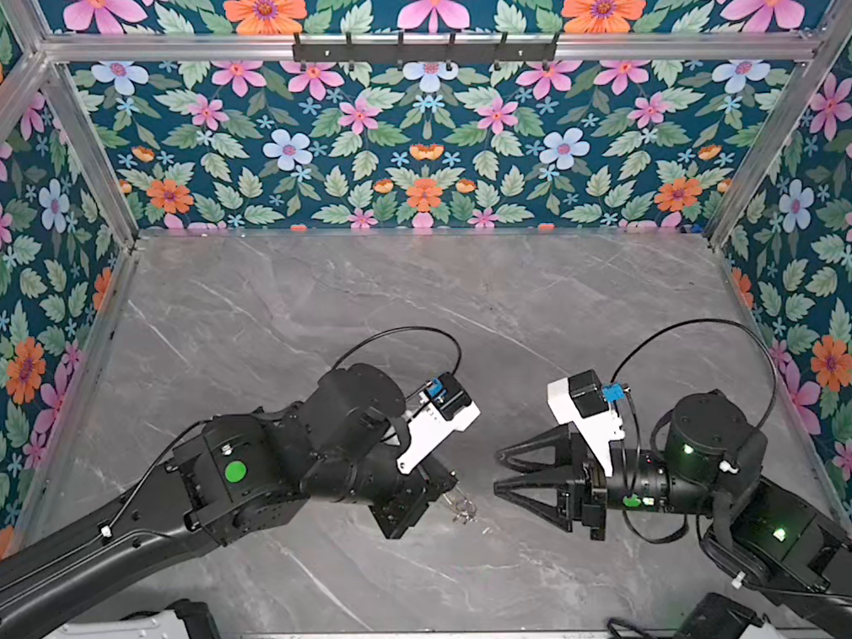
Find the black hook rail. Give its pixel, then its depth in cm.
(451, 51), 93.3 cm
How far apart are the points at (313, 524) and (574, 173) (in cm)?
76.9
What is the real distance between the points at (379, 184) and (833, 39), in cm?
75.3
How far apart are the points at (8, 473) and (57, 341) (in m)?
0.227
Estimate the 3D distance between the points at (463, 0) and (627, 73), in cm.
30.4
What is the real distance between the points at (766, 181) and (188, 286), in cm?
108.1
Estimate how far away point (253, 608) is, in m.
0.810
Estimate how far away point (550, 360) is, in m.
1.050
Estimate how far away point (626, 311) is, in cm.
111.6
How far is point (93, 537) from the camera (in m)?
0.419
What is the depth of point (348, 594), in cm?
81.9
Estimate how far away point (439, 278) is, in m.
1.161
